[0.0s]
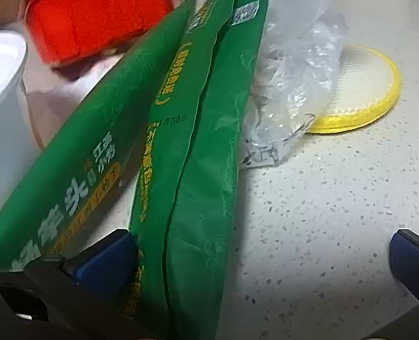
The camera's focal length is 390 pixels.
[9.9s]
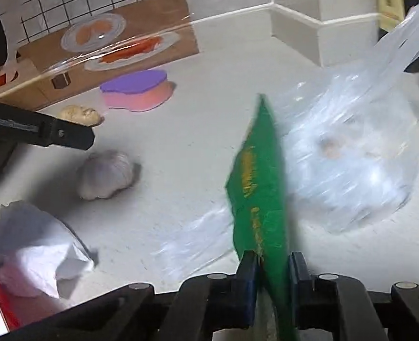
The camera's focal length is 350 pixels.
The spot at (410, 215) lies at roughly 206 millimetres from the camera.
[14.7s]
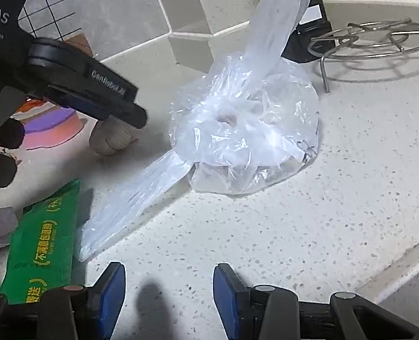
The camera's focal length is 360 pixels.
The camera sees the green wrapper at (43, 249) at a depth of 200 millimetres.
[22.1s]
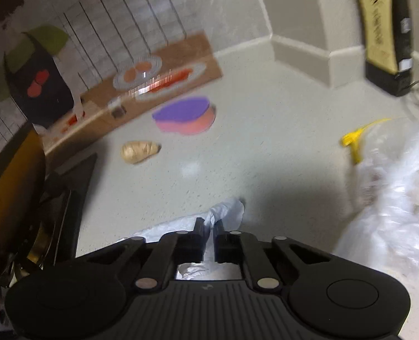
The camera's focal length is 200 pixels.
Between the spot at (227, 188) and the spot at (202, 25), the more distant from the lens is the spot at (202, 25).
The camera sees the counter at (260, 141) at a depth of 258 millimetres.
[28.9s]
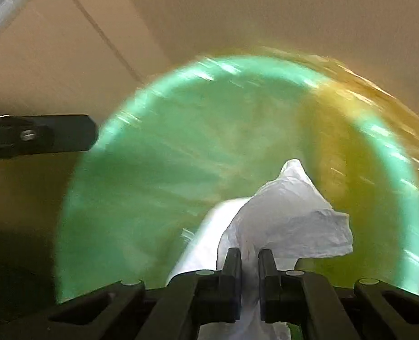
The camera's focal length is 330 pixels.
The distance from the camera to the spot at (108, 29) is 310 millimetres.
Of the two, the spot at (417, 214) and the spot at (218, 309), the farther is the spot at (417, 214).
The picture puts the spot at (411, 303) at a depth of 68 millimetres.
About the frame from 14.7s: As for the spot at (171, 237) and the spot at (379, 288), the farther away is the spot at (171, 237).
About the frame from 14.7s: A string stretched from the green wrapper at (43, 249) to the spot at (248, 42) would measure 198 millimetres.
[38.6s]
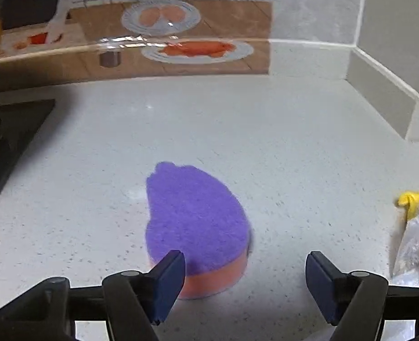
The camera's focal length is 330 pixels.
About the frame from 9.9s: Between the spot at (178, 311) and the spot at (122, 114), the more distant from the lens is the spot at (122, 114).
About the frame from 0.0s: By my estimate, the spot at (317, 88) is 187 millimetres from the camera.
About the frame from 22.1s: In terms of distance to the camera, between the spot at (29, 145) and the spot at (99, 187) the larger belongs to the spot at (99, 187).
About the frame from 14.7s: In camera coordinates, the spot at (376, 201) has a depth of 189 millimetres.
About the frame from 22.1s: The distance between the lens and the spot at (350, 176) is 178 millimetres.
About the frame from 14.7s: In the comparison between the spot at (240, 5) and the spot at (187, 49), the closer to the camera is the spot at (240, 5).
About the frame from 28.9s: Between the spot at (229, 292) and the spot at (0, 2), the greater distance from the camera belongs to the spot at (0, 2).
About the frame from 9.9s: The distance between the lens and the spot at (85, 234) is 278 millimetres.
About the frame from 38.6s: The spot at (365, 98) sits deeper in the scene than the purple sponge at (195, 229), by 284 millimetres.
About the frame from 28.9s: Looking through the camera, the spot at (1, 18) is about 226 millimetres away.
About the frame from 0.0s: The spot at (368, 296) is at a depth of 136 millimetres.
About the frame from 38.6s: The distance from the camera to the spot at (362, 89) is 465 millimetres.
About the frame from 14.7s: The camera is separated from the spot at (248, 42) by 256 millimetres.
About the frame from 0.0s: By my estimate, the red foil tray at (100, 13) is 236 millimetres from the camera.
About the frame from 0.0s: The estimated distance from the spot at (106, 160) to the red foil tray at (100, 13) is 117 millimetres.
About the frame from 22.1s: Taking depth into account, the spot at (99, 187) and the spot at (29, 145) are 142 millimetres apart.
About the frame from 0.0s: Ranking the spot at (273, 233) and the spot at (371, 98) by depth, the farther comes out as the spot at (371, 98).
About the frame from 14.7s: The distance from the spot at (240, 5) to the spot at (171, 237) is 371 millimetres.
